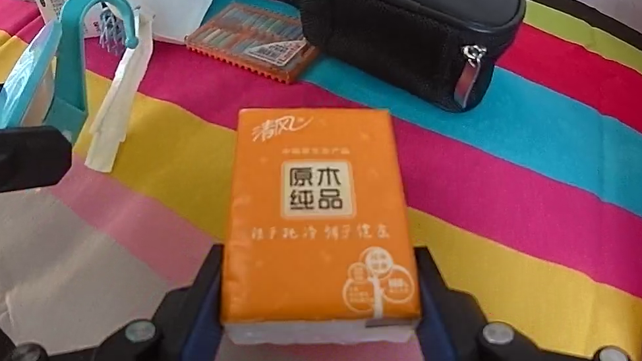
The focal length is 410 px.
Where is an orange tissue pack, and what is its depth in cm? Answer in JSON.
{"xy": [320, 265], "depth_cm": 9.6}
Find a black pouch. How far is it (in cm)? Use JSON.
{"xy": [418, 16], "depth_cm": 14.7}
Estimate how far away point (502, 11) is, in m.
0.146
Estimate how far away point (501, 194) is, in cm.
15.3
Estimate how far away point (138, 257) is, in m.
0.132
